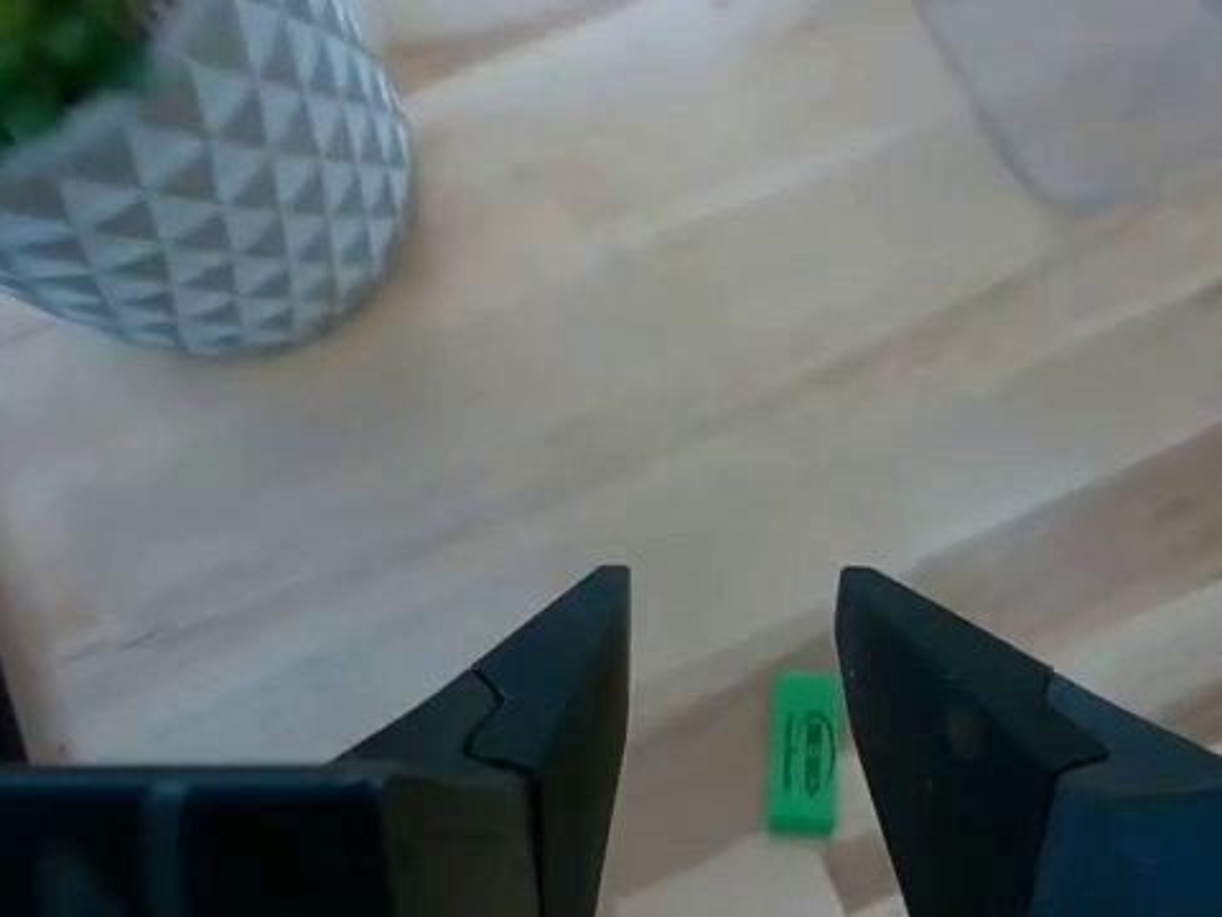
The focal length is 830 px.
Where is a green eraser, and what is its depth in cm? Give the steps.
Location: (800, 750)
Endpoints: (800, 835), (808, 670)
Span in pixels = √((808 − 800)² + (835 − 670)²) = 165 px
Actual span ≈ 4.9 cm
Depth = focal length × actual span ÷ span in pixels = 830 × 4.9 ÷ 165 = 24.6 cm
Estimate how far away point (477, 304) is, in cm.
28.0
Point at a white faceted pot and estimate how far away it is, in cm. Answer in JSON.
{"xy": [187, 179], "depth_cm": 18.1}
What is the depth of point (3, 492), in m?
0.274
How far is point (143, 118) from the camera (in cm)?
16.4
